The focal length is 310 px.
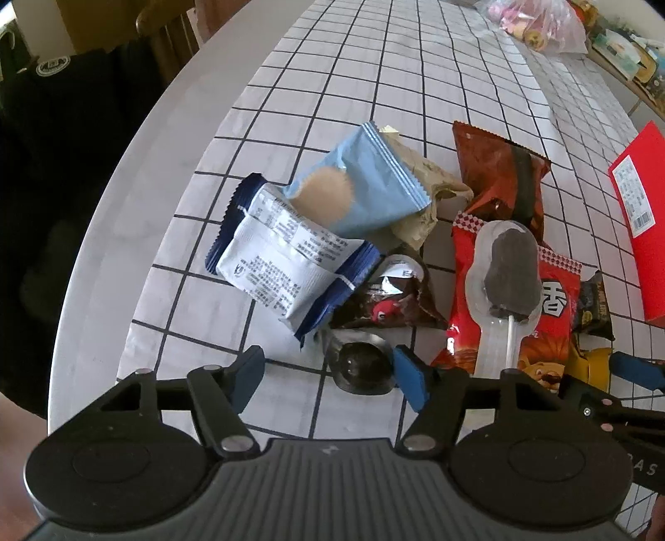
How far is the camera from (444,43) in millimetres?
321

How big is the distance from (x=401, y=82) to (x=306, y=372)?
284 mm

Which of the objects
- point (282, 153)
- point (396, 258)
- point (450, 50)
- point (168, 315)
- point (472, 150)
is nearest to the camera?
point (396, 258)

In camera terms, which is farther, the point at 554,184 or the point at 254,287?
the point at 554,184

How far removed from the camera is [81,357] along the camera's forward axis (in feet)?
0.50

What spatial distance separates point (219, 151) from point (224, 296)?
11.8 centimetres

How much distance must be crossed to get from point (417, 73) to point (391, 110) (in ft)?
0.29

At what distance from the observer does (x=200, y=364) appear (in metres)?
0.16

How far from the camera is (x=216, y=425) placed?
0.212ft

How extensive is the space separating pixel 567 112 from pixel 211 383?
1.670 feet

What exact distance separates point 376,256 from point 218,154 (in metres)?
0.15

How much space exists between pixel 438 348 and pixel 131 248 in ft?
0.69

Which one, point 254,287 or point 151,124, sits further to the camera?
point 151,124

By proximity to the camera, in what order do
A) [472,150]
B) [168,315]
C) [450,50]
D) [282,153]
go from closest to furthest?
1. [168,315]
2. [472,150]
3. [282,153]
4. [450,50]

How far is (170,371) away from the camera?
156 millimetres

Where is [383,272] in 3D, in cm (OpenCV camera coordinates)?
(2.5, -0.2, 14.4)

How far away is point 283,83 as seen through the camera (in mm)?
253

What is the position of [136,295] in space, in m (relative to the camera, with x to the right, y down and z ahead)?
(-0.124, 0.011, 0.172)

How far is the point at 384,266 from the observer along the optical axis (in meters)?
0.15

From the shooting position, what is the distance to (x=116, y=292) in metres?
0.17

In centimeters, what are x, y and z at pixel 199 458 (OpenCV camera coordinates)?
(-2.7, 3.7, 5.2)

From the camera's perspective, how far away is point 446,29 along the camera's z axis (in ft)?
1.14
